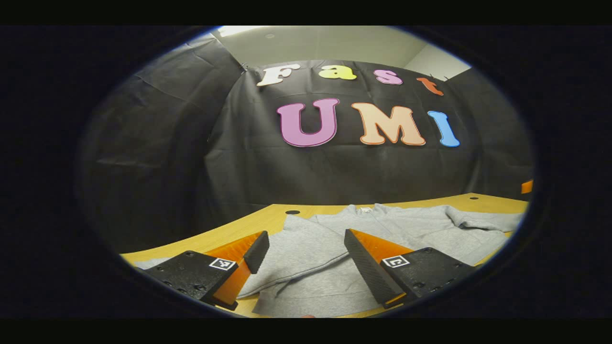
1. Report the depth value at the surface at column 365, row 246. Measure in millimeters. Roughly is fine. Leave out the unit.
92
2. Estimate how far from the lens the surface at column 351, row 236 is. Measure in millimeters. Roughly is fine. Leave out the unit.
116
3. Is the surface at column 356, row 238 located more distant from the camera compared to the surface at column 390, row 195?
no
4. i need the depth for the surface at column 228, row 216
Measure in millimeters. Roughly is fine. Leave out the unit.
710
